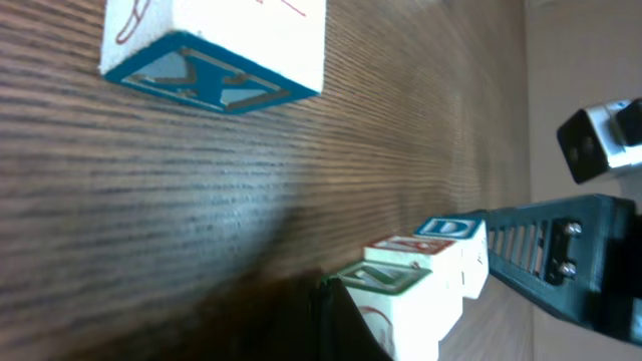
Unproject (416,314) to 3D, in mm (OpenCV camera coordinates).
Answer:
(29, 40, 98)

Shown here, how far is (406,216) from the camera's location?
16.5 centimetres

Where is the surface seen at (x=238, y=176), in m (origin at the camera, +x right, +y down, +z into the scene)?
(-0.021, -0.001, 0.084)

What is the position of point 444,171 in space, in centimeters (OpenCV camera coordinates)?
(8.1, -0.6, 21.4)

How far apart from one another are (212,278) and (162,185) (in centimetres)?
2.5

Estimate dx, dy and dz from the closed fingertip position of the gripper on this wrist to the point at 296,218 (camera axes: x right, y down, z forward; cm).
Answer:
(-0.7, -2.2, 0.5)

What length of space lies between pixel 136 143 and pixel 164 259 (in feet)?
0.080

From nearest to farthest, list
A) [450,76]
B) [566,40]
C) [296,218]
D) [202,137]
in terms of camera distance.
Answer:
1. [202,137]
2. [296,218]
3. [450,76]
4. [566,40]

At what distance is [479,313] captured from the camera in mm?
283

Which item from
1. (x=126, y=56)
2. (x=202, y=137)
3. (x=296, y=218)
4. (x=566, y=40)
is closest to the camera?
(x=126, y=56)

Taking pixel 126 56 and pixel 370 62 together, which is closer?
pixel 126 56

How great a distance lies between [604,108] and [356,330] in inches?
8.18

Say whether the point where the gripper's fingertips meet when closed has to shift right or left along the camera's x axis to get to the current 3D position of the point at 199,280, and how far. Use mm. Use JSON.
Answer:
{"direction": "left", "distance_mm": 27}

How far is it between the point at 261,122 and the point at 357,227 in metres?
0.060

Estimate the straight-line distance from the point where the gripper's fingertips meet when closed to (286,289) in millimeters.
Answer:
10

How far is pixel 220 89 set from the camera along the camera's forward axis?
0.064 meters

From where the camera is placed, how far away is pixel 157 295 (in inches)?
2.64

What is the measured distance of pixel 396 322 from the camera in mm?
88

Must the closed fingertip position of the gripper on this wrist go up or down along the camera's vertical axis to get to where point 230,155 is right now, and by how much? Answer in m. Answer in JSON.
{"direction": "up", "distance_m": 0.040}

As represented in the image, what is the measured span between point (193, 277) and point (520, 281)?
169mm

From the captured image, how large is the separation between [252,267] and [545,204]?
0.169 metres

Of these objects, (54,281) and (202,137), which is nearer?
(54,281)

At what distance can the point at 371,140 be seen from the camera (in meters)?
0.138

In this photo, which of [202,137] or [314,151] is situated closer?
[202,137]

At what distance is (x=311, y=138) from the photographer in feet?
0.351

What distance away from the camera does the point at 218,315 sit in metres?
0.078

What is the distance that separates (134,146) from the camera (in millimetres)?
64
